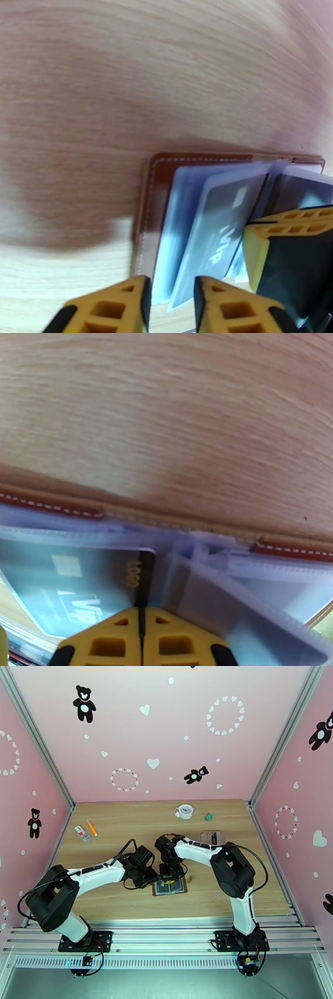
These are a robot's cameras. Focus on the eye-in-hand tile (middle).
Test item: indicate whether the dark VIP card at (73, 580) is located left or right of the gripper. left
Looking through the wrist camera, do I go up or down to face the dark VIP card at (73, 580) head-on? up
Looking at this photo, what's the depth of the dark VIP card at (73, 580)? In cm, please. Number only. 7.8
